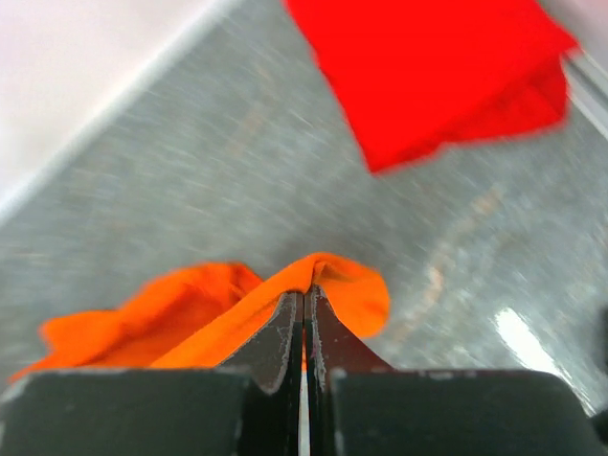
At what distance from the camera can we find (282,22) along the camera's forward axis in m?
0.465

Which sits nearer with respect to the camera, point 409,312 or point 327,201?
point 409,312

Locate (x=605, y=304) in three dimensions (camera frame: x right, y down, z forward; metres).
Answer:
(0.238, 0.061, 0.315)

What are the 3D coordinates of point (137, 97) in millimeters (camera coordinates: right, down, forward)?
(-216, -169, 536)

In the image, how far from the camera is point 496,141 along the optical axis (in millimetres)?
362

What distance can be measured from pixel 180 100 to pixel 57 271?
285 mm

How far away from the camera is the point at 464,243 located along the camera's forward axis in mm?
362

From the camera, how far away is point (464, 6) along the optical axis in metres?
0.369

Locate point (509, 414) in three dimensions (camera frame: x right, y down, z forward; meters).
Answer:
(0.016, 0.015, 0.031)

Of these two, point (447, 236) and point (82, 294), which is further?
point (82, 294)

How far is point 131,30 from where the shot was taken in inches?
18.99

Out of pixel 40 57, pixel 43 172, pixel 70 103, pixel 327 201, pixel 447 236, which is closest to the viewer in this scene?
pixel 447 236

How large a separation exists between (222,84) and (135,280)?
25.9cm

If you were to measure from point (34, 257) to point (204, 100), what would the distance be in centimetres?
33.5

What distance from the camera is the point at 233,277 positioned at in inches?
15.86

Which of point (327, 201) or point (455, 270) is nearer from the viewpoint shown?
point (455, 270)

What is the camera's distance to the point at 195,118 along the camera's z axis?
0.495 m

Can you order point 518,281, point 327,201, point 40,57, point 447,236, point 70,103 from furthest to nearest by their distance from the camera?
point 70,103 → point 40,57 → point 327,201 → point 447,236 → point 518,281

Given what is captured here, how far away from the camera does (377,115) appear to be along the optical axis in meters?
0.378

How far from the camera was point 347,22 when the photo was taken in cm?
39.9

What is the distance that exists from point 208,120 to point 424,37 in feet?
0.835

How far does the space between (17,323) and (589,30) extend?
742 mm
